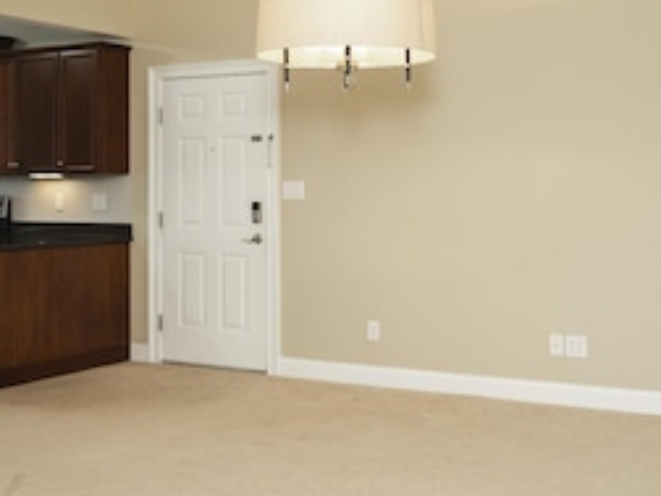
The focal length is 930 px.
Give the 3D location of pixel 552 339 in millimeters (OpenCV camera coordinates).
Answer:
(1320, 543, 5479)

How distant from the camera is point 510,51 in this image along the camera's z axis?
5.58 meters

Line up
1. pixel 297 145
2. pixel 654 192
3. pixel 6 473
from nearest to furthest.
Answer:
pixel 6 473 < pixel 654 192 < pixel 297 145

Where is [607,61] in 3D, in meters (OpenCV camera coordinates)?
(1.59, -1.07, 5.27)

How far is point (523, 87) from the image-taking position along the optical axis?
218 inches

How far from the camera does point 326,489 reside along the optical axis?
13.0 feet

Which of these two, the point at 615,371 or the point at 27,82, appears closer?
the point at 615,371

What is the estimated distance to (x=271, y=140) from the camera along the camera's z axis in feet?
21.2

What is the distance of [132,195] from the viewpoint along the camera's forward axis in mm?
7096

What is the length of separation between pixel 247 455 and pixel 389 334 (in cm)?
180

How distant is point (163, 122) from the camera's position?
6996 millimetres

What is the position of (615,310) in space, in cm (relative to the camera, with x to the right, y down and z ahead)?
(163, 36, 527)

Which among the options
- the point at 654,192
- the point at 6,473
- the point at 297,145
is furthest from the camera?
the point at 297,145

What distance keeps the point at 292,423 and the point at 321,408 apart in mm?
400

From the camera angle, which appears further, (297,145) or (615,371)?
(297,145)

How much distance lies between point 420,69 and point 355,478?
2.83m

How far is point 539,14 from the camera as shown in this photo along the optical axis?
548cm

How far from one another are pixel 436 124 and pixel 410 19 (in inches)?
81.1

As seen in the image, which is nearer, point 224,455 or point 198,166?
point 224,455

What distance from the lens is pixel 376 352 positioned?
6.13 m

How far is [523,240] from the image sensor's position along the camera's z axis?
5.55 m

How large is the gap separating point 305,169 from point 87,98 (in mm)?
1836

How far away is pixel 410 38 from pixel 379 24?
20cm
